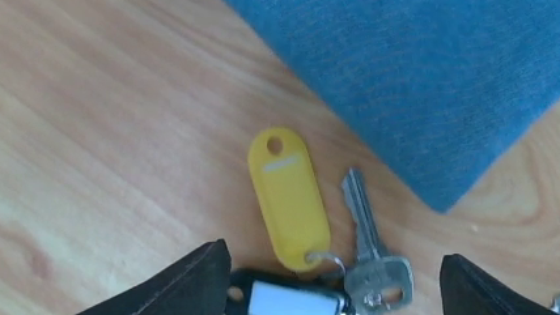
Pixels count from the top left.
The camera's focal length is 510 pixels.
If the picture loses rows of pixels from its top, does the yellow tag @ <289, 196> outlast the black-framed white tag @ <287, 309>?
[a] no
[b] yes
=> [a]
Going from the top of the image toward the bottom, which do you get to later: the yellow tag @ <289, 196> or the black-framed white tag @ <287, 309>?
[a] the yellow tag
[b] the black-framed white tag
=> [b]
